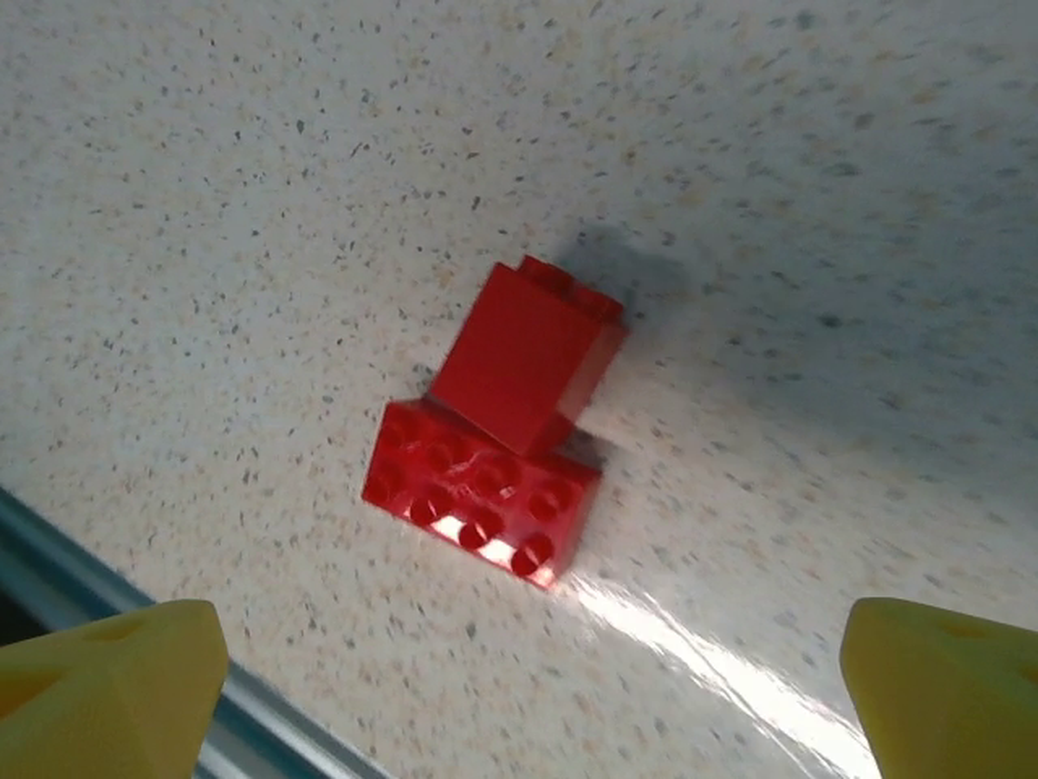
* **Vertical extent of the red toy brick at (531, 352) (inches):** 1.2
